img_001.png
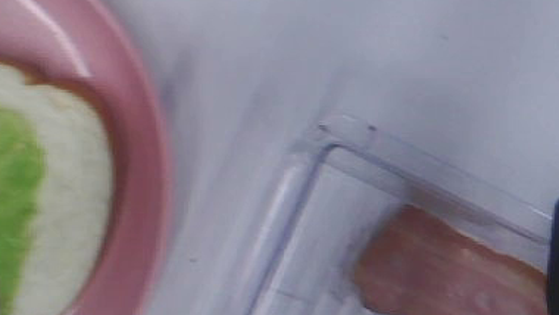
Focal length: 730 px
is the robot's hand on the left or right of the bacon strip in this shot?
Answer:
Left
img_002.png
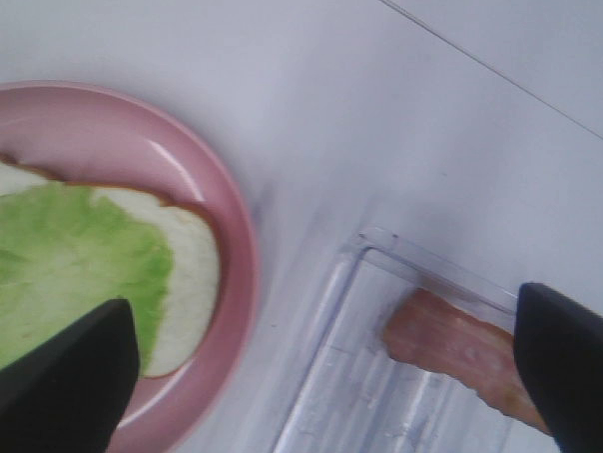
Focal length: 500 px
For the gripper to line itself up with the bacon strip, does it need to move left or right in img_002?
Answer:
Right
